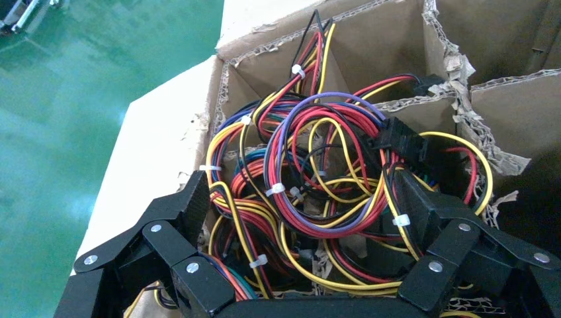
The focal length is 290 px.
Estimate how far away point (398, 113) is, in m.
0.161
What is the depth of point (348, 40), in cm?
22.4
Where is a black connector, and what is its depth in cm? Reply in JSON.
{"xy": [433, 79], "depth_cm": 17.0}
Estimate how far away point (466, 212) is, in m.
0.111
